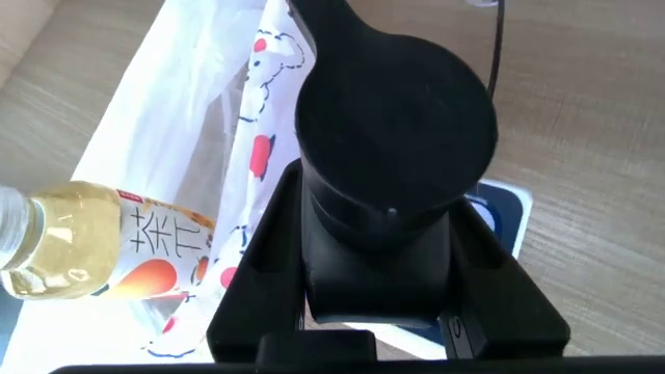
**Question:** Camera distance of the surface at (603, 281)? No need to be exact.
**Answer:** 202 mm.

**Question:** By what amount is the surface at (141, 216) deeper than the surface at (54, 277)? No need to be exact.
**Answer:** 37 mm.

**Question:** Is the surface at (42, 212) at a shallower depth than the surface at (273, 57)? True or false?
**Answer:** True.

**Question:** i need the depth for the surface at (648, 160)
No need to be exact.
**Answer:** 214 mm.

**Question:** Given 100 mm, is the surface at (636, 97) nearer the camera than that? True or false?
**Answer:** False.

